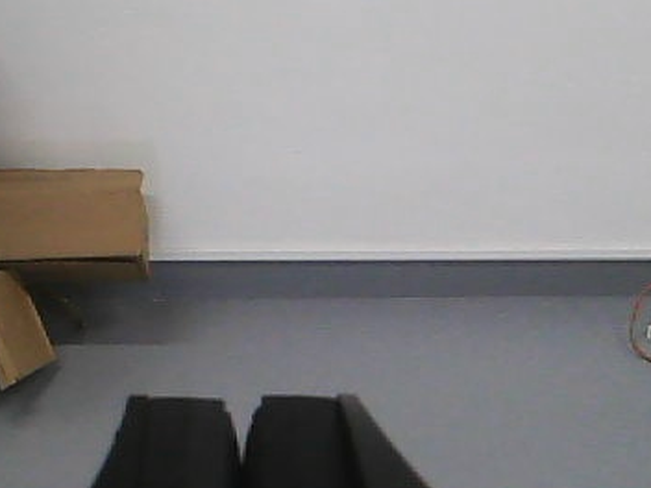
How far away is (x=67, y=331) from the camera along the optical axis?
205.2 centimetres

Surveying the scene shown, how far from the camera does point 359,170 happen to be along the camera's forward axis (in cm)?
215.7

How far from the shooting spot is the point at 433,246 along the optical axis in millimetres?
2254

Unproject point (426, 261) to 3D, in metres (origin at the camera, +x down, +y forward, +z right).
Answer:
(0.042, 2.257, 0.243)

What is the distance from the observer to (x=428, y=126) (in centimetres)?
213.0

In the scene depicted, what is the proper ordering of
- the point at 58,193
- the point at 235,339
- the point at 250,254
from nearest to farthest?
the point at 58,193 → the point at 235,339 → the point at 250,254

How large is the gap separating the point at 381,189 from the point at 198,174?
17.07 inches

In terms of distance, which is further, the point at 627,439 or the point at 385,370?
the point at 385,370

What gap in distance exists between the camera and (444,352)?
2037mm

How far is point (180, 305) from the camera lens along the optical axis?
2.191 meters

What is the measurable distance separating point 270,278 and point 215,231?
17.9 centimetres

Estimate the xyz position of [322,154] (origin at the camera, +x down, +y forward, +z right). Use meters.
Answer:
(-0.209, 2.134, -0.006)

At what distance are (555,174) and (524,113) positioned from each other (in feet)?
0.569

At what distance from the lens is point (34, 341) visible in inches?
71.16

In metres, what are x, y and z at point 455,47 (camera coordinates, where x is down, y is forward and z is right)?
(-0.439, 2.064, 0.288)

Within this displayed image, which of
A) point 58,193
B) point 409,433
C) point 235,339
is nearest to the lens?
point 409,433

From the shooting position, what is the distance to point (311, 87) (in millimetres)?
2068

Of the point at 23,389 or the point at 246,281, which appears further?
the point at 246,281

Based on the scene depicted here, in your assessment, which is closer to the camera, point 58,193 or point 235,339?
point 58,193

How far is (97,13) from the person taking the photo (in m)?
1.958

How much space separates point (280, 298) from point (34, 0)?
898mm

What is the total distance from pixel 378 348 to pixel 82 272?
2.180 feet

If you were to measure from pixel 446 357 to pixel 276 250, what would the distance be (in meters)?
0.485
